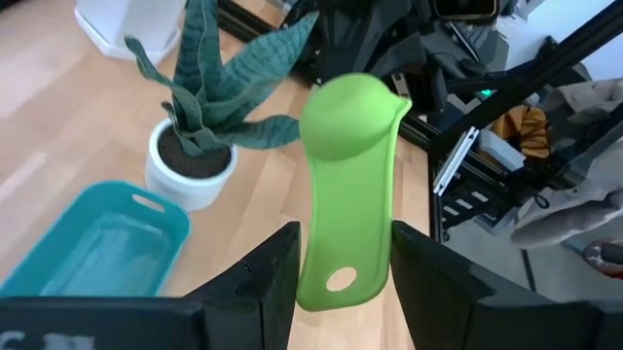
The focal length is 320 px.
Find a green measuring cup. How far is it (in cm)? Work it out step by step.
Location: (353, 111)
Edges: (329, 308), (360, 74)
Size in pixels = √((360 − 329)² + (308 − 74)²) = 236 px
Actual size ≈ 8.3 cm
Depth = focal length × actual size / size in pixels = 320 × 8.3 / 236 = 11.3 cm
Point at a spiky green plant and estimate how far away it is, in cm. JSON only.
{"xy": [219, 91], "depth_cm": 31.2}
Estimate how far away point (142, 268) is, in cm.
33.7
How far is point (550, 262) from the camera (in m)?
2.150
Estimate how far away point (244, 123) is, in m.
0.326
